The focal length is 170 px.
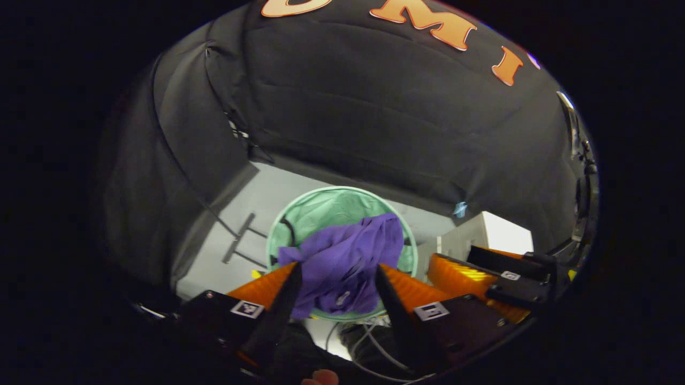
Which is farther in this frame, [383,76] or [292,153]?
[292,153]

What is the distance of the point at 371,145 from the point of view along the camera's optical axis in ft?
2.211

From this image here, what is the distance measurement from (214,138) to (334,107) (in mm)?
521

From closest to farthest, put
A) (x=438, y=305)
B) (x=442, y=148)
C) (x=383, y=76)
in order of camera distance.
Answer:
(x=438, y=305)
(x=383, y=76)
(x=442, y=148)

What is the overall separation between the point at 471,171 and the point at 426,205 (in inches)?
12.90

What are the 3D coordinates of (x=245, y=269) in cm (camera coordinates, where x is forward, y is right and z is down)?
(54.0, -38.2, 33.4)

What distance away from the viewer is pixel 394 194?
0.838m

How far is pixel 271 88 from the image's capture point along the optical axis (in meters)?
0.516

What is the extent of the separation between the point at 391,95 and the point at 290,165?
56.7 cm

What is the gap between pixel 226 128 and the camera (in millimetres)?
570

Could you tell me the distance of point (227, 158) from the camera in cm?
63.2

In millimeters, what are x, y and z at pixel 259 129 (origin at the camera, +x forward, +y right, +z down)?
(669, -383, -348)

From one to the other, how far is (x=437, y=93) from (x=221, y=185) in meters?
0.992

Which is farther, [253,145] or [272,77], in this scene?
[253,145]

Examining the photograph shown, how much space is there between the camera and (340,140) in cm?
67.8

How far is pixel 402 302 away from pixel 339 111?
26.15 inches

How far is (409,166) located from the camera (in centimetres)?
71.4

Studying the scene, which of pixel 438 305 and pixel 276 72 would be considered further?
pixel 276 72

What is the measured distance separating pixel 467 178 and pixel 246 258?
108.8 cm

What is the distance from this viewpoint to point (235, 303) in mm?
64

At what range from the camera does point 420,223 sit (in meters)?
0.822

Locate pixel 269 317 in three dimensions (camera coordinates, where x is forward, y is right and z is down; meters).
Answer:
(0.064, -0.039, 0.075)

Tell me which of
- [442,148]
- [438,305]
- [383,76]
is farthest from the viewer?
[442,148]
